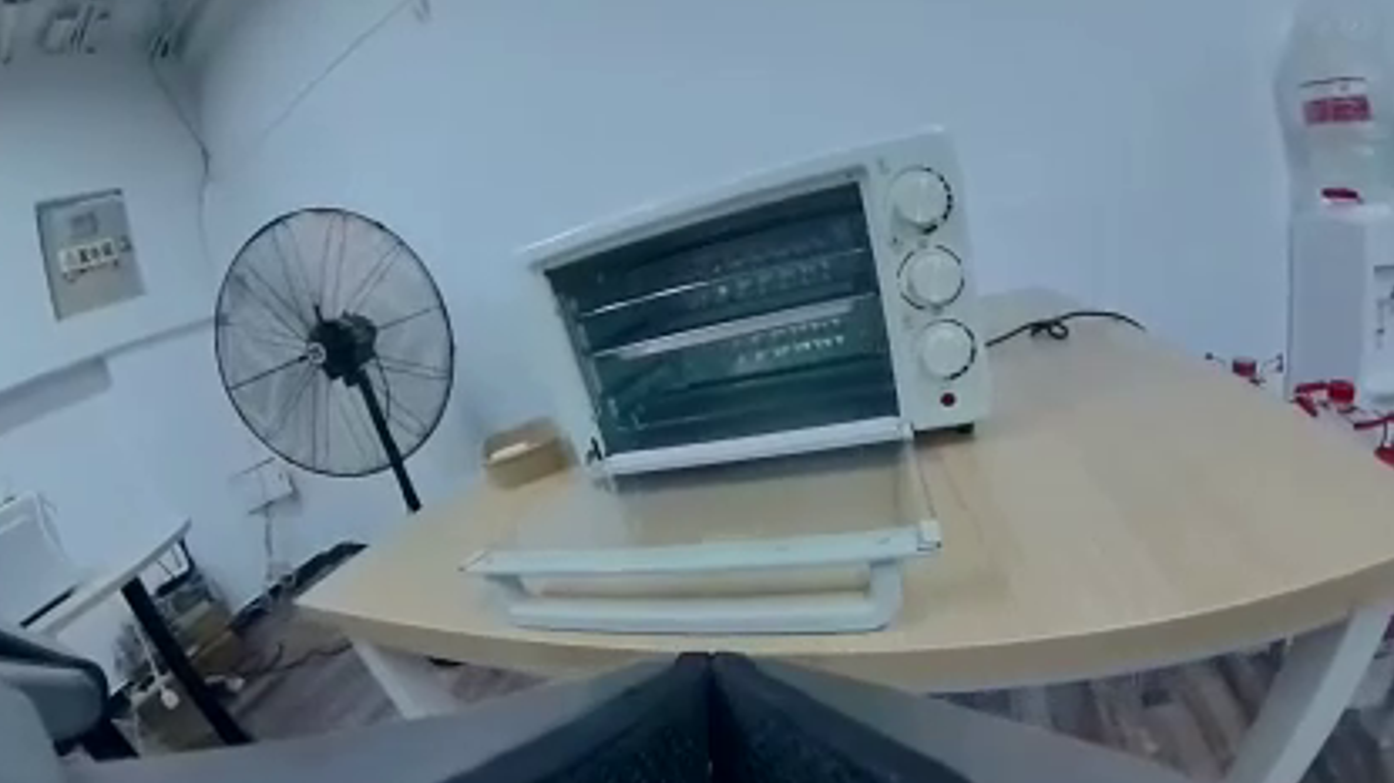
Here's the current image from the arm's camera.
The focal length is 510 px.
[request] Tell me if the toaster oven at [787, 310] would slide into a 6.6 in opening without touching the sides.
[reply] no
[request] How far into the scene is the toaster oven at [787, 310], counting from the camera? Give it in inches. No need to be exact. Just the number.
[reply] 19
